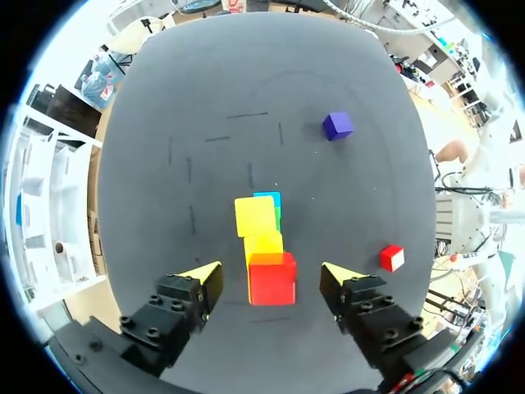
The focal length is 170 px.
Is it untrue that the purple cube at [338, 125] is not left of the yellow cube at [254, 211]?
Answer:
no
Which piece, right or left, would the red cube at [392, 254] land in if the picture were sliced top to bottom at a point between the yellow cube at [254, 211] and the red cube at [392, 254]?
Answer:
right
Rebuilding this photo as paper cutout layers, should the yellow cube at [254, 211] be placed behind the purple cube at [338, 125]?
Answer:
no
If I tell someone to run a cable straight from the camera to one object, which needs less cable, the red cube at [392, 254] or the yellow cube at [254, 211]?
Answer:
the yellow cube
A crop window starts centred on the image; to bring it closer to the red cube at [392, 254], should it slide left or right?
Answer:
right
